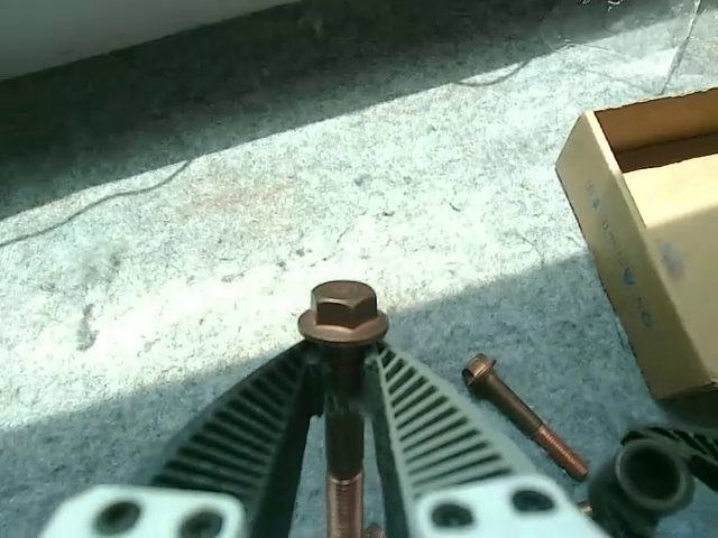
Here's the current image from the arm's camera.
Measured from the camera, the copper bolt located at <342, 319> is 4.3 in away.
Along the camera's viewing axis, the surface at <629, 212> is 9.9 in out.
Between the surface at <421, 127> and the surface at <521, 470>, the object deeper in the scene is the surface at <421, 127>.
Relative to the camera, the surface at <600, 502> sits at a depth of 5.1 in.
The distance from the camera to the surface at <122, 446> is 10.4 in.
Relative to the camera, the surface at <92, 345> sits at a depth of 11.3 in.
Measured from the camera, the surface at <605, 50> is 14.2 in away.
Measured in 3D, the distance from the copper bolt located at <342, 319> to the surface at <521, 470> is 1.9 in.
